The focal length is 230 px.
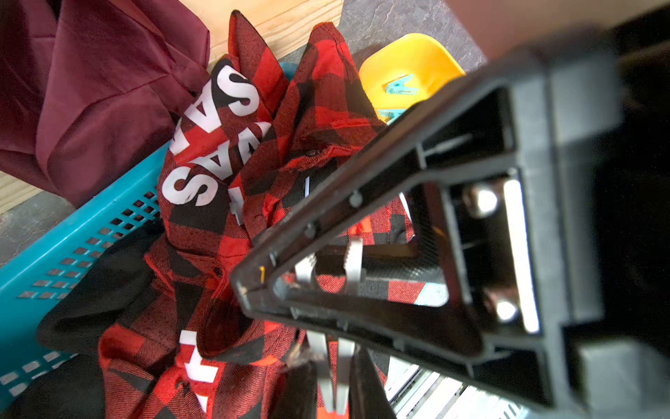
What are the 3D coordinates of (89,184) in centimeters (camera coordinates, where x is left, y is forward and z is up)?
(19.2, 18.5, 1.7)

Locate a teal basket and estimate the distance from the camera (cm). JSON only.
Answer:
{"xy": [54, 254], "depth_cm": 17.6}

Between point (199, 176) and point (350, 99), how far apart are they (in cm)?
15.5

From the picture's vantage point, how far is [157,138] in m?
0.217

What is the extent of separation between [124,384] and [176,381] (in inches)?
1.44

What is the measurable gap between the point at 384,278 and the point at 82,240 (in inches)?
9.34

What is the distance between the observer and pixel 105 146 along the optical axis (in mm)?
185

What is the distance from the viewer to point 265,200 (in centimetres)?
19.2

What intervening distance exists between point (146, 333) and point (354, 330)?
20.1 centimetres

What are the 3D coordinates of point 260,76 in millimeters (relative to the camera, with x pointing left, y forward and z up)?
(63, 207, 108)

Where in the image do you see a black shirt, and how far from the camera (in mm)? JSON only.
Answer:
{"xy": [108, 283], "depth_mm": 181}

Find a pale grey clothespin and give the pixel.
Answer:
(353,261)

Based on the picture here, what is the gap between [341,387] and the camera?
3.13 inches

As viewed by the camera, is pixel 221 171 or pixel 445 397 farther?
pixel 445 397

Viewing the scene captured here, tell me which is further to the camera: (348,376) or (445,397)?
(445,397)

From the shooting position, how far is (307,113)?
21.6 centimetres

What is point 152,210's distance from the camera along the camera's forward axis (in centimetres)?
22.5

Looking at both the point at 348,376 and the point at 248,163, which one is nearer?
the point at 348,376

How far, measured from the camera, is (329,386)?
0.080 metres

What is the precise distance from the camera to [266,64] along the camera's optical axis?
211 millimetres
